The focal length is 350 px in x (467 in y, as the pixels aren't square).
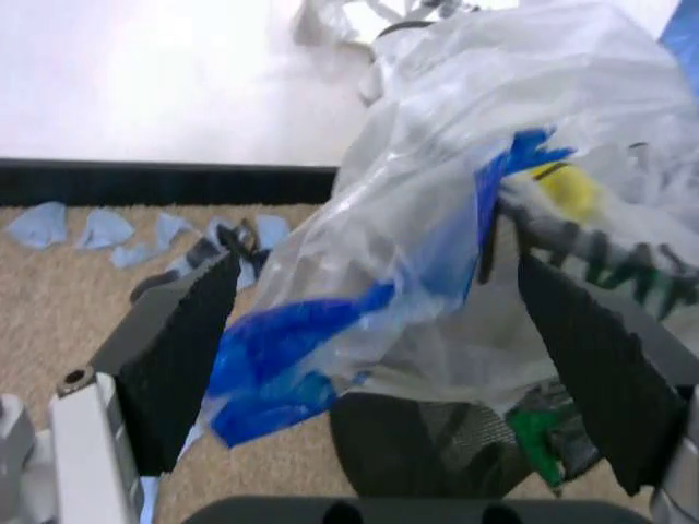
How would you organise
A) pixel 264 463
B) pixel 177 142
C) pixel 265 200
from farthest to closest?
pixel 265 200
pixel 177 142
pixel 264 463

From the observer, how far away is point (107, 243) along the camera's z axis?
1.408ft

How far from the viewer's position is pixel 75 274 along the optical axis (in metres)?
0.400

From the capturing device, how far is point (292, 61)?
1.470 ft

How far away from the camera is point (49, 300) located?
37.7 cm

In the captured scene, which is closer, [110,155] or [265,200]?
[110,155]

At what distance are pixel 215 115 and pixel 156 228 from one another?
135 millimetres

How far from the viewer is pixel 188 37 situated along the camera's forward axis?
1.308 ft

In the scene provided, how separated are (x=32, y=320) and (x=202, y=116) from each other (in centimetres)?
24.7

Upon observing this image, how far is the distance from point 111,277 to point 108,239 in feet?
0.157

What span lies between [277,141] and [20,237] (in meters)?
0.315

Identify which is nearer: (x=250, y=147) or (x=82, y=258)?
(x=82, y=258)

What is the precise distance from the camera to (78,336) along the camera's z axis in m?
0.361

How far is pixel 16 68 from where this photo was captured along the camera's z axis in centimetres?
36.6

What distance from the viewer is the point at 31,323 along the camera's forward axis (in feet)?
1.176

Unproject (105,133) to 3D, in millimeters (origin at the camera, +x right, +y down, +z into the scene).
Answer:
(-291, -118, 424)

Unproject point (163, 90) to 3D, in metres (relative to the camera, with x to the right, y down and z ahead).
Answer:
(-0.218, -0.155, 0.419)

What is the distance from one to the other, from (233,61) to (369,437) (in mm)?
355

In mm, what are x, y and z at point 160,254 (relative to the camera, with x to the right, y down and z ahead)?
(-232, -8, 440)

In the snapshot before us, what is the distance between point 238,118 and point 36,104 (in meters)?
0.214

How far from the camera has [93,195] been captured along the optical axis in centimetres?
45.0

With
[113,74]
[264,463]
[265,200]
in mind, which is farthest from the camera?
[265,200]

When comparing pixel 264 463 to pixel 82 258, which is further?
pixel 82 258
